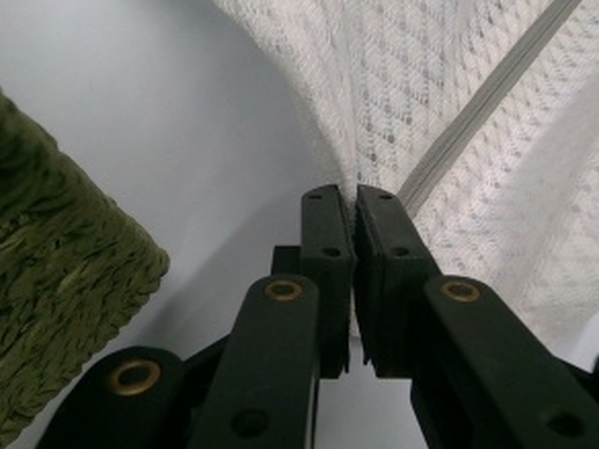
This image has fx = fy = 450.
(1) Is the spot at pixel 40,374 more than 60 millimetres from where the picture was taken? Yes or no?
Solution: Yes
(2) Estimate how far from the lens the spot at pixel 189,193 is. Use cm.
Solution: 13.1
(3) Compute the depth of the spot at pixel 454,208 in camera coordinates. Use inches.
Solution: 5.4
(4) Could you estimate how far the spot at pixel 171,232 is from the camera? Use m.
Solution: 0.127
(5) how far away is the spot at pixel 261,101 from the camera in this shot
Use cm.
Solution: 14.2
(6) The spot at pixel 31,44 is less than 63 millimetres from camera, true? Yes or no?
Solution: No
